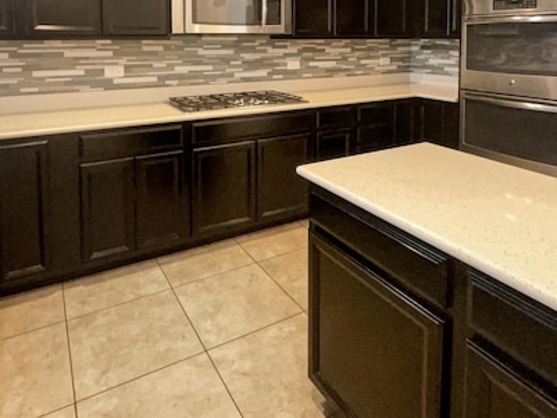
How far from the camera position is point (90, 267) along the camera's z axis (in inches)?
123

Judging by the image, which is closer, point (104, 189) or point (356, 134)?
point (104, 189)

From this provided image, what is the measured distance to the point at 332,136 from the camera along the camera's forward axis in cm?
391

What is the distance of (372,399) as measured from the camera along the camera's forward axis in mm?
1560

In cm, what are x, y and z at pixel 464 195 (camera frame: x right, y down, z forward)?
(54, -4, 148)

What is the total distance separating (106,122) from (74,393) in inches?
58.5

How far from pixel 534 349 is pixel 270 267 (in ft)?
7.62

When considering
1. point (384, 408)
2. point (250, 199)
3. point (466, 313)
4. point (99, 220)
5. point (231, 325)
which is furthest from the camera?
point (250, 199)

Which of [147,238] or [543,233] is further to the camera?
[147,238]

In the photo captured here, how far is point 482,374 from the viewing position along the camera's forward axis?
3.67 ft

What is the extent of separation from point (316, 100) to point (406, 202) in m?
2.62

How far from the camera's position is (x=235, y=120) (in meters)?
3.41

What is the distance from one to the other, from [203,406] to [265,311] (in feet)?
2.47

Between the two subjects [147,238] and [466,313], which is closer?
[466,313]

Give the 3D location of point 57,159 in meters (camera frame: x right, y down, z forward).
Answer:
(-1.18, -0.27, 2.86)

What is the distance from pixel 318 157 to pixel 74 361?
87.2 inches

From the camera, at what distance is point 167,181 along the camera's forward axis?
3.25 meters

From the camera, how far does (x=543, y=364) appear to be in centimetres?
96

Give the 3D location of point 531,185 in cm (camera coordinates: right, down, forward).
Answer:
(78, -7, 156)

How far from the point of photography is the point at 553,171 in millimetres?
3042

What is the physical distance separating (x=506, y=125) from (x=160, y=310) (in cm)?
241

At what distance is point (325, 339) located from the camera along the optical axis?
181cm

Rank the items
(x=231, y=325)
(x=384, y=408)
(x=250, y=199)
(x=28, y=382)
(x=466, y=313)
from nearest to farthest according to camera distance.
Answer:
(x=466, y=313)
(x=384, y=408)
(x=28, y=382)
(x=231, y=325)
(x=250, y=199)
